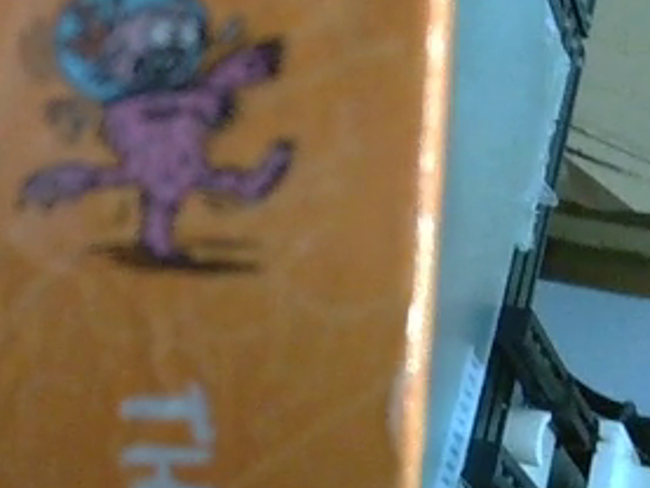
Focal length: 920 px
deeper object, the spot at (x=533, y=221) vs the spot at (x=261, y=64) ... the spot at (x=533, y=221)
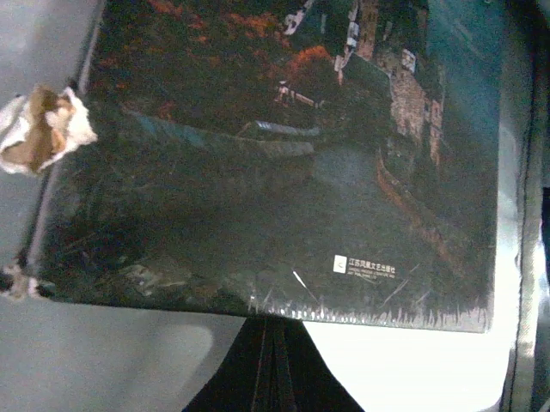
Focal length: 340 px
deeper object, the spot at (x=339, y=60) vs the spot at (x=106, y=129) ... the spot at (x=339, y=60)
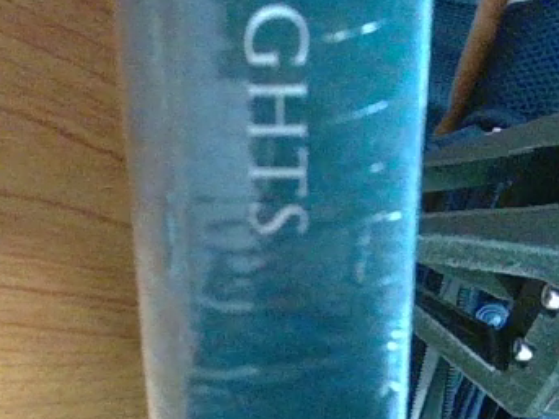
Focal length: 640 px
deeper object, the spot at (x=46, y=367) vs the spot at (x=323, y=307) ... the spot at (x=46, y=367)
